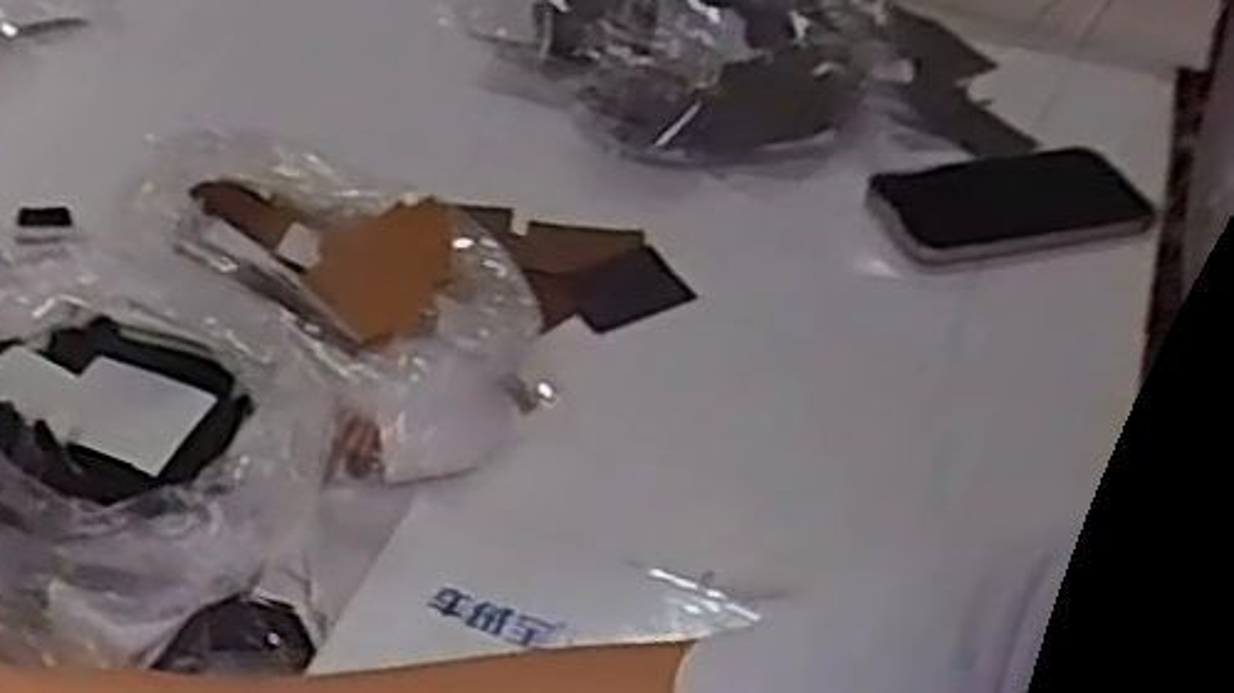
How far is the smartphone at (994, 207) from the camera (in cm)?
88.2
